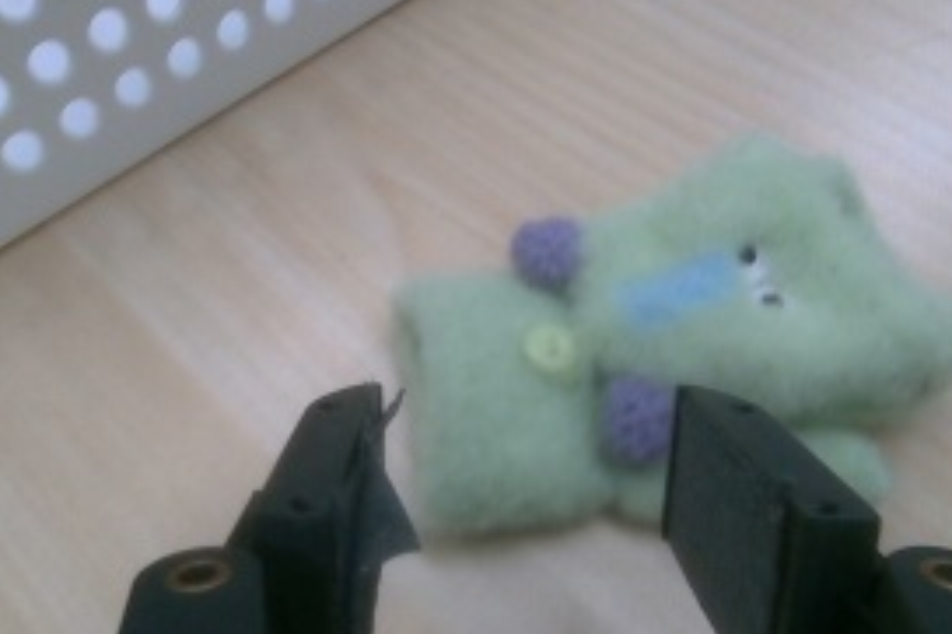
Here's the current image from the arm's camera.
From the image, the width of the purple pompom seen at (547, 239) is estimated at 14mm.
